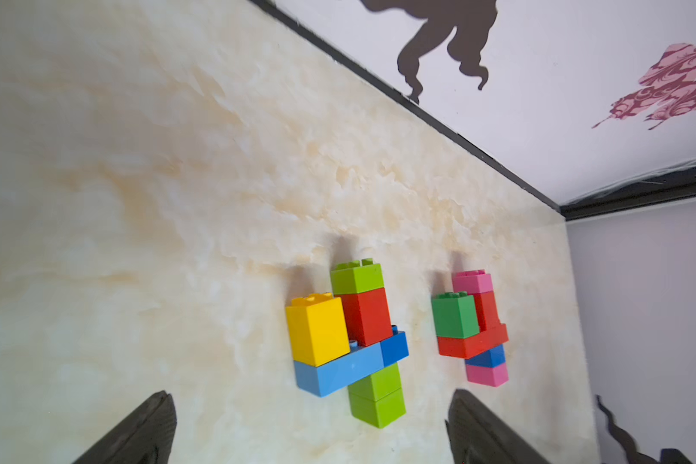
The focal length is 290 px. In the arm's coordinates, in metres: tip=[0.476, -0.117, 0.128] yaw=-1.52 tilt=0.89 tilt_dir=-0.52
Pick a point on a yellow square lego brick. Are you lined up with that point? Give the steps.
Yellow square lego brick: at (319, 338)
Spot straight below the gripper: (210, 367)
Offset right in the picture ≈ 0.065 m
Offset up in the picture ≈ 0.017 m
Picture right, in the arm's axes = (cos(yaw), sin(yaw)) = (cos(-1.52), sin(-1.52)) = (0.051, -0.999)
Picture up, in the arm's axes = (-sin(yaw), cos(yaw)) = (0.999, 0.051)
Move = offset right * picture right + offset up * picture up = 0.065 * (0.051, -0.999) + 0.017 * (0.999, 0.051) = (0.020, -0.064) m
Target = tip + move = (0.476, -0.117) + (0.020, -0.064) = (0.496, -0.181) m
Distance to move = sqrt(0.020^2 + (-0.064)^2) = 0.067 m
Lined up (within 0.02 m)? 0.067 >= 0.02, so no
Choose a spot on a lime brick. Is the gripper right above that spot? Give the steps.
Lime brick: at (356, 276)
Spot straight below the gripper: (210, 367)
Offset right in the picture ≈ 0.101 m
Offset up in the picture ≈ 0.061 m
Picture right, in the arm's axes = (cos(yaw), sin(yaw)) = (cos(-1.52), sin(-1.52)) = (0.051, -0.999)
Picture up, in the arm's axes = (-sin(yaw), cos(yaw)) = (0.999, 0.051)
Move = offset right * picture right + offset up * picture up = 0.101 * (0.051, -0.999) + 0.061 * (0.999, 0.051) = (0.066, -0.098) m
Target = tip + move = (0.476, -0.117) + (0.066, -0.098) = (0.542, -0.215) m
Distance to move = sqrt(0.066^2 + (-0.098)^2) = 0.118 m
Lined up (within 0.02 m)? 0.118 >= 0.02, so no
